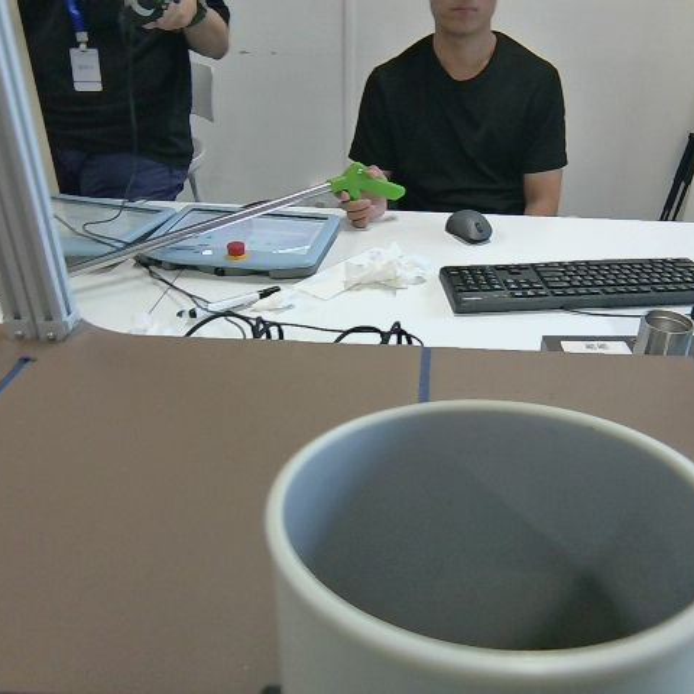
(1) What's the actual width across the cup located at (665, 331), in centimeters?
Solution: 5.4 centimeters.
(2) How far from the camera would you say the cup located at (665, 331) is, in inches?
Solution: 28.9 inches.
